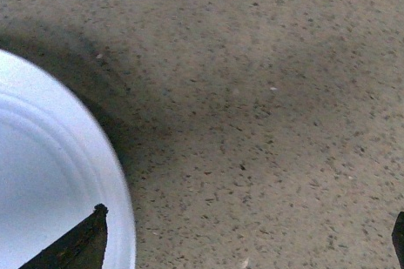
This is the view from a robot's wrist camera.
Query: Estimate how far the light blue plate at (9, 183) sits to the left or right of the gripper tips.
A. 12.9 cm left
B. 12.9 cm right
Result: A
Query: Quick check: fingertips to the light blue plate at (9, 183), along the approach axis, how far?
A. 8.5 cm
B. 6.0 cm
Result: A
